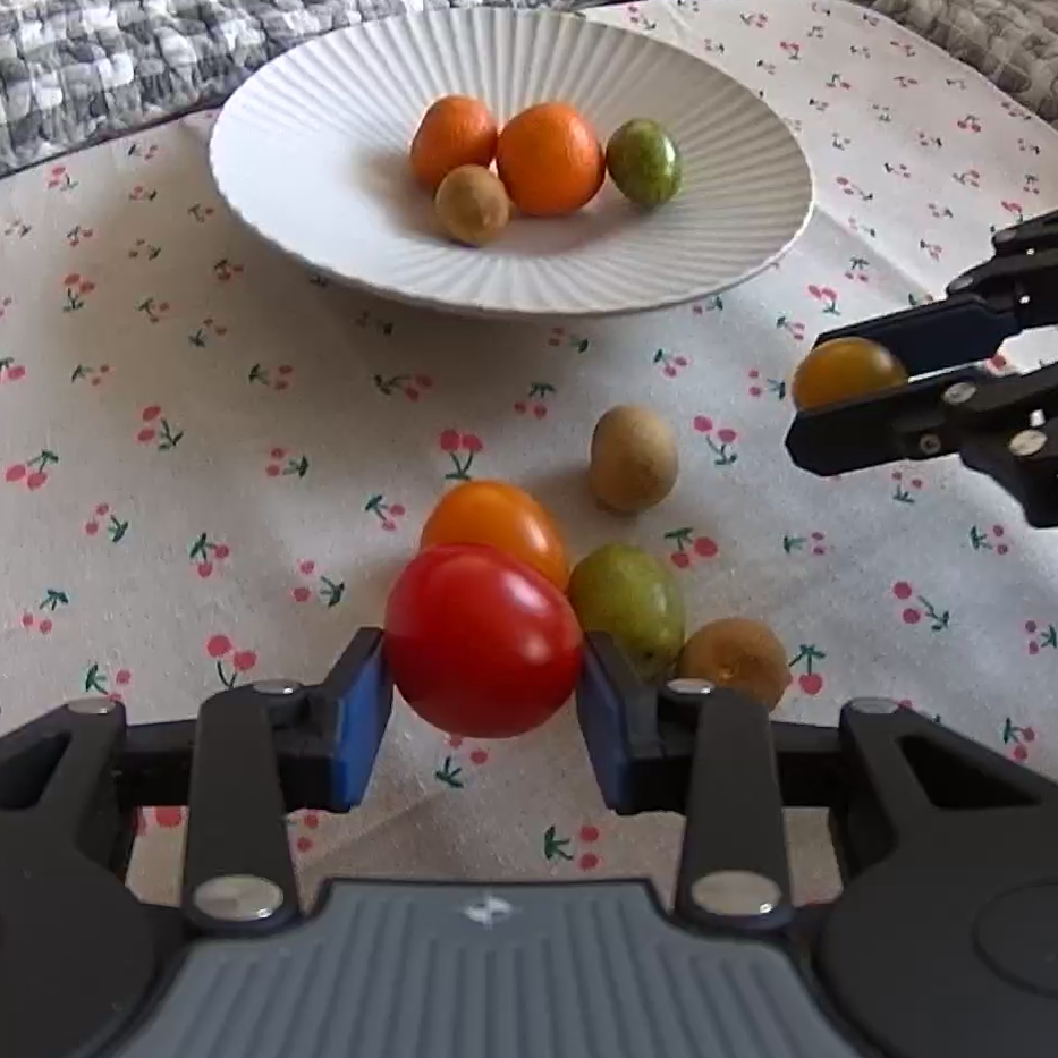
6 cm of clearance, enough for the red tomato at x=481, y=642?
yes
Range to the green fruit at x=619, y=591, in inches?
Depth: 7.3 in.
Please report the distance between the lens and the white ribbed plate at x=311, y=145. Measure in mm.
I'd say 295 mm.
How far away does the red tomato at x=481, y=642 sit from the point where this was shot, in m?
0.128 m, roughly.
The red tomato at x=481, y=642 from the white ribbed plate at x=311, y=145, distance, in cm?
Somewhere around 22.9 cm.
